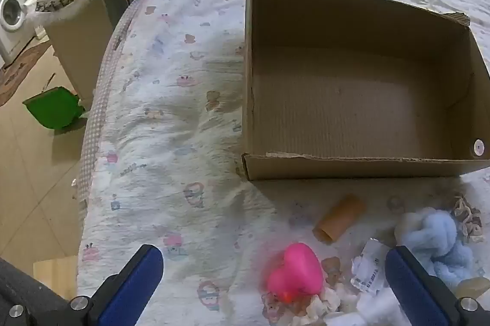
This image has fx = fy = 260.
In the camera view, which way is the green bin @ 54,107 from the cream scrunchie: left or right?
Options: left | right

left

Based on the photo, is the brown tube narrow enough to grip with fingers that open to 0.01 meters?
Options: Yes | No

No

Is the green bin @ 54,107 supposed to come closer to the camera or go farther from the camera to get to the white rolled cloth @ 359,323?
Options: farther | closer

closer

